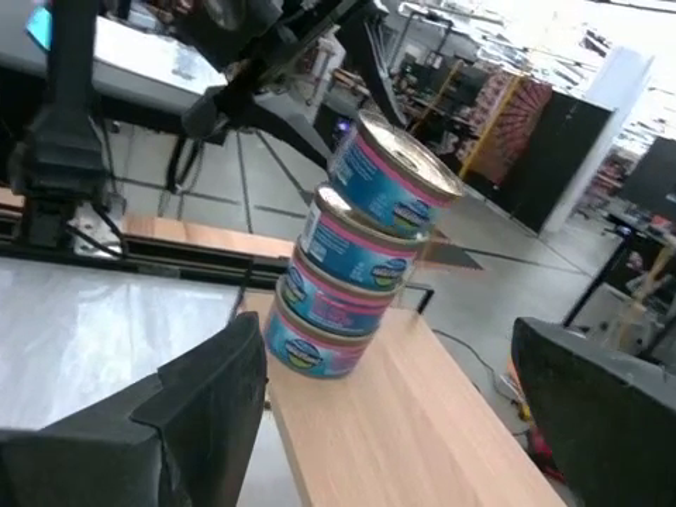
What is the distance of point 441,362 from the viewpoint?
0.42 meters

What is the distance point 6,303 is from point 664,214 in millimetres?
2994

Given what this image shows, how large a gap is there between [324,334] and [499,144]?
6289mm

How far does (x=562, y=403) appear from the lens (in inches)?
3.41

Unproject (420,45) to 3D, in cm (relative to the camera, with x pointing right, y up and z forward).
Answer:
(97.0, 243.5, 532.4)

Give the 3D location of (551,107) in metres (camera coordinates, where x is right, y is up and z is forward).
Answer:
(2.684, 1.832, 5.628)

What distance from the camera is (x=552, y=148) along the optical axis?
566.7 centimetres

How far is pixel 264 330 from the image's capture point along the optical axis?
35.8 cm

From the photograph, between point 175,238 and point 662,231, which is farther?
point 662,231

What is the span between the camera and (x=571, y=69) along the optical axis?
16.867 feet

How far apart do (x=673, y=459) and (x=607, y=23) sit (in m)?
6.13

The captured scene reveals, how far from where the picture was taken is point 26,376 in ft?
1.39

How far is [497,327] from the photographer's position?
2981 mm

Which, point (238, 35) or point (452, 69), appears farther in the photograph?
point (452, 69)

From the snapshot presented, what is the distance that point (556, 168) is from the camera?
564.9 centimetres

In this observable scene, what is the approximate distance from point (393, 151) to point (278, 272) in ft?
1.62

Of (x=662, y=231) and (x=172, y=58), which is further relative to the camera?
(x=662, y=231)

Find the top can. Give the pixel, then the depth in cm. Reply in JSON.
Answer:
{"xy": [390, 172], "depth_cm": 27.0}
